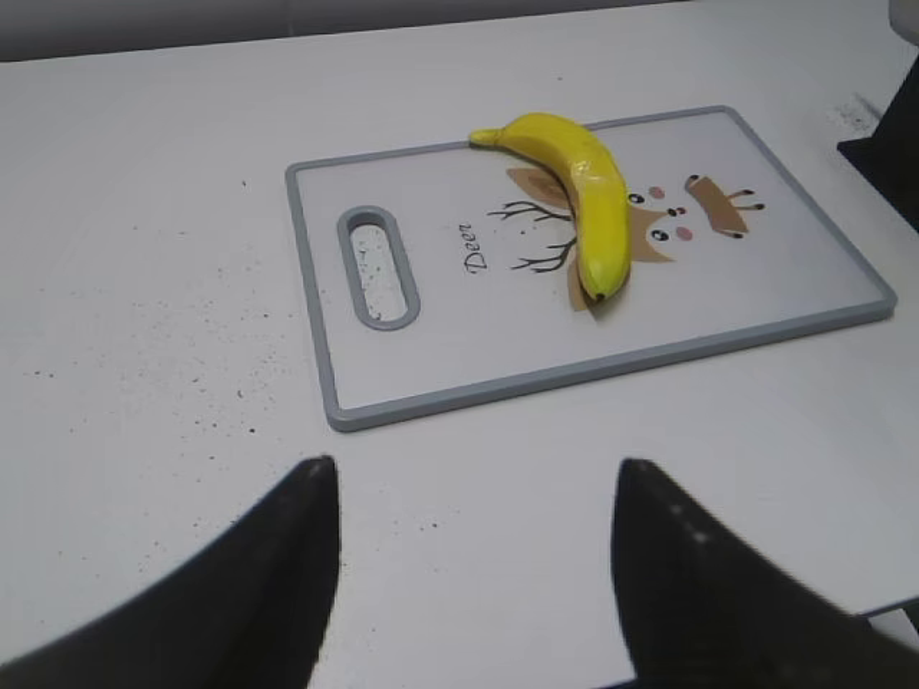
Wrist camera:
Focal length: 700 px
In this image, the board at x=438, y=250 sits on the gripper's left.
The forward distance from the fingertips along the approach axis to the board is 36.2 cm.
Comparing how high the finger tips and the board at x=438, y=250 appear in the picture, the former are lower.
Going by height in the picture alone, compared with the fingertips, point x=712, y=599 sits lower.
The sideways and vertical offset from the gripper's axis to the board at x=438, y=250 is 2.2 cm to the left and 4.7 cm down.
